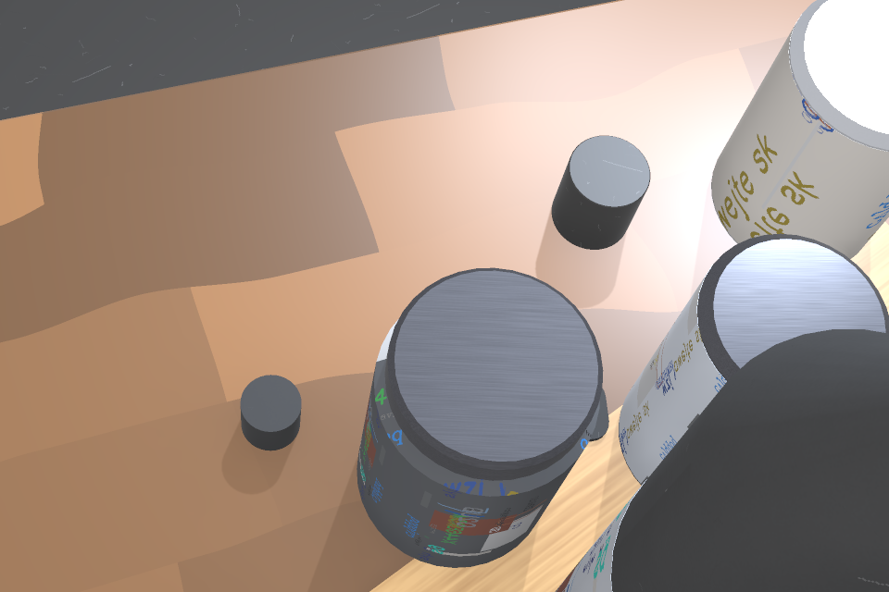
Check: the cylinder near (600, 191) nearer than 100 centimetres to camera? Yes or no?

yes

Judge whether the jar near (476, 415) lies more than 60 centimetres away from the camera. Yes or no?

no

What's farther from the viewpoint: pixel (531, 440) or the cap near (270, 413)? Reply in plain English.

My answer is the cap near (270, 413).

